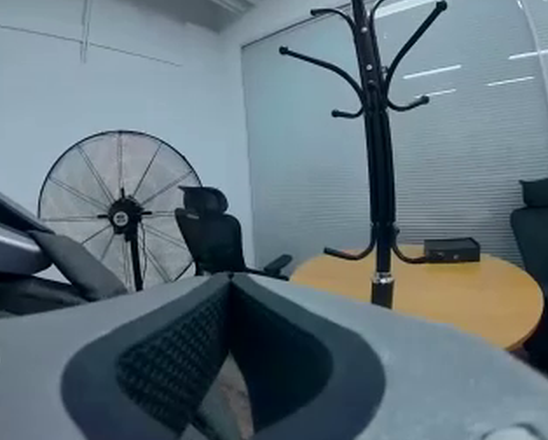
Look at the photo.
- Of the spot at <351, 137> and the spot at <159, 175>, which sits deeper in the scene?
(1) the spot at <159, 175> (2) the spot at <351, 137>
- (2) the spot at <351, 137>
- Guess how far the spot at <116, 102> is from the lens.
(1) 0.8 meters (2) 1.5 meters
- (2) 1.5 meters
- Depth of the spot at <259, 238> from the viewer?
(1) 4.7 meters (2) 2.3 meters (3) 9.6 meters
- (2) 2.3 meters
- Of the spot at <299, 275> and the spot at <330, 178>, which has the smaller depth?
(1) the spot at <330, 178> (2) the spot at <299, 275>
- (2) the spot at <299, 275>
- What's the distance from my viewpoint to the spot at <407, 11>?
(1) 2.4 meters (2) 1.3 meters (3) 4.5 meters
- (2) 1.3 meters
